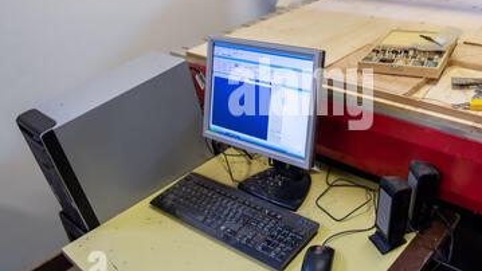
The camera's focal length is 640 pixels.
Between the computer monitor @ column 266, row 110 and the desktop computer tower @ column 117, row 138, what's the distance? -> 0.38 meters.
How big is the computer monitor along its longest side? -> 0.44 meters.
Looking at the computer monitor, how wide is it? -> 0.30 meters.
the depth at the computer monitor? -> 1.58 meters.
